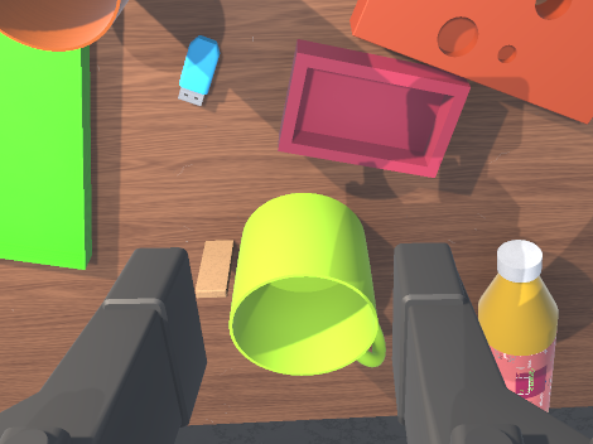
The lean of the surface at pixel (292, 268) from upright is 1°.
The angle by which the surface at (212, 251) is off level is 90°.
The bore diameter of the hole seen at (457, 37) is 1in.
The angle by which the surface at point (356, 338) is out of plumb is 0°.
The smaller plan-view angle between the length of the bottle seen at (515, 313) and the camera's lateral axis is 78°.
